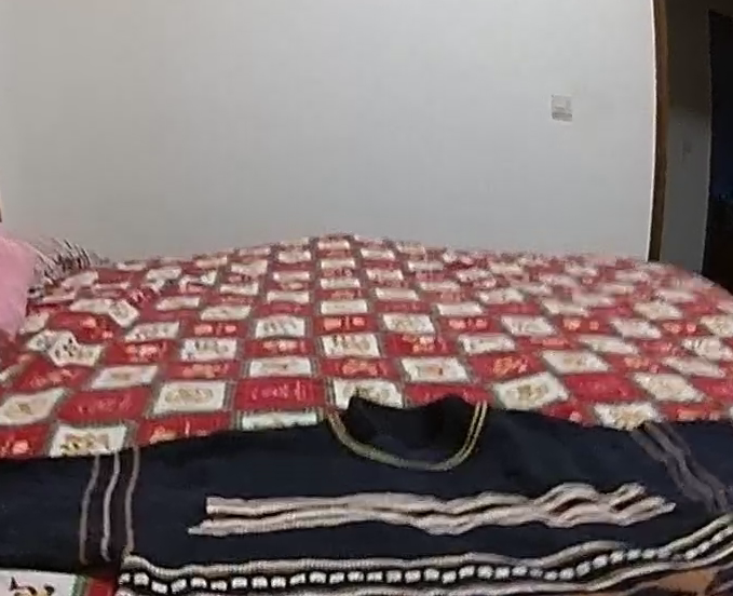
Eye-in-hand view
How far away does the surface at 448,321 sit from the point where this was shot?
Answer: 106.2 centimetres
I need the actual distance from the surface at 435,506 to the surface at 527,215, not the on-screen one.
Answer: 221.0 centimetres
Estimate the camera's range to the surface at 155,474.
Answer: 54.1 centimetres
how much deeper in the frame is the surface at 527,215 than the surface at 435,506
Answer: 207.0 centimetres
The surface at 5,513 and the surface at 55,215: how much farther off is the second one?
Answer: 169.4 centimetres
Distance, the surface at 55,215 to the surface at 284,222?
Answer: 82.1 centimetres
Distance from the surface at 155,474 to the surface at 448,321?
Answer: 62.0 centimetres
